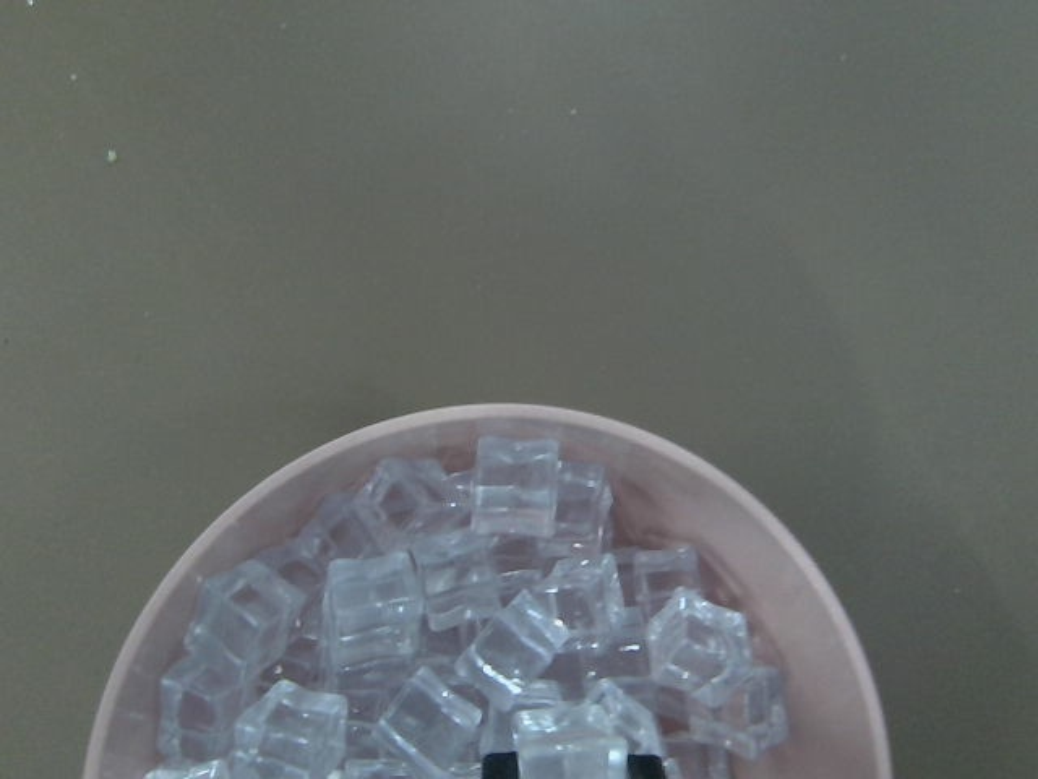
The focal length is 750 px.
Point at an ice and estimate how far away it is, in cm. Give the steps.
Location: (516, 471)
Opposite edges: (475, 484), (557, 489)
Apparent span = √((557 − 475)² + (489 − 484)²) = 82 px
Real span ≈ 2.4 cm
Distance = focal length × real span ÷ apparent span = 750 × 2.4 ÷ 82 = 22.0 cm
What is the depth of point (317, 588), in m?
0.21
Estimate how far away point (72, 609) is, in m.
0.27
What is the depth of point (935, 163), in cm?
30.7
